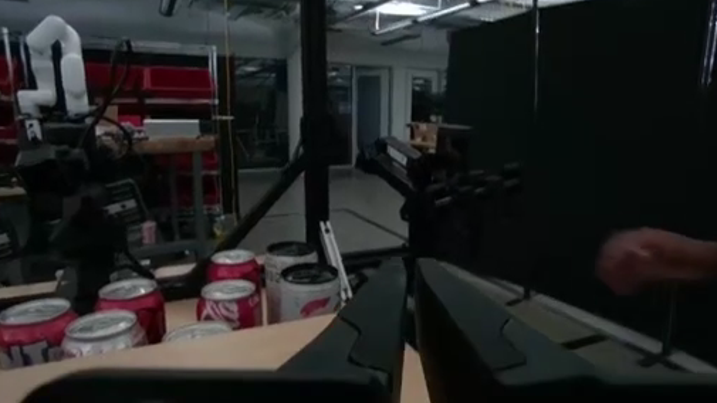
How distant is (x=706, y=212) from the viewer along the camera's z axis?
1.632 m

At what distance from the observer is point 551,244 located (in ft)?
7.601

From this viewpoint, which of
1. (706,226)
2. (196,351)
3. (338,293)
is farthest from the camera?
(706,226)

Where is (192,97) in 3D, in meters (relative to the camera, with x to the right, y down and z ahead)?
(-1.292, -0.814, 3.608)

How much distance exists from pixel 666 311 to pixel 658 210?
1.332 feet

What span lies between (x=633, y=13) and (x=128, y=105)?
3.228 metres

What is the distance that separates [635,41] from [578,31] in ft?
0.995

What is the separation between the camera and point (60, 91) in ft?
7.283

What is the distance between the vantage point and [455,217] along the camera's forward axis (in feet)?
2.899

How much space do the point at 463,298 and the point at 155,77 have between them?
152.66 inches

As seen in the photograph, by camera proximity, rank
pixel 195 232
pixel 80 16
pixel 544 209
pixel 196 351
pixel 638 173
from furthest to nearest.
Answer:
pixel 80 16 → pixel 195 232 → pixel 544 209 → pixel 638 173 → pixel 196 351

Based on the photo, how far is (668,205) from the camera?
5.778 ft

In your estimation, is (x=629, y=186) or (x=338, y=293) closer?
(x=338, y=293)

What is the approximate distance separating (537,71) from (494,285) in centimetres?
122.0

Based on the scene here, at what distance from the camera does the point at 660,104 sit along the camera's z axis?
176.2 centimetres

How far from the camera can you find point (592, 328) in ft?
7.271

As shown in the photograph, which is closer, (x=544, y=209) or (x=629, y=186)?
(x=629, y=186)

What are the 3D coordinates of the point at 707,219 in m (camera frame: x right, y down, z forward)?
(1.278, 0.065, 1.628)

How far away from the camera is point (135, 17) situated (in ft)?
12.870

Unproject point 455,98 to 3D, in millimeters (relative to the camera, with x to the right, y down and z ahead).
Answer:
(630, -669, 2971)

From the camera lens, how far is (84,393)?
35 mm

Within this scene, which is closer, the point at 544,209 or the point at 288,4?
the point at 544,209
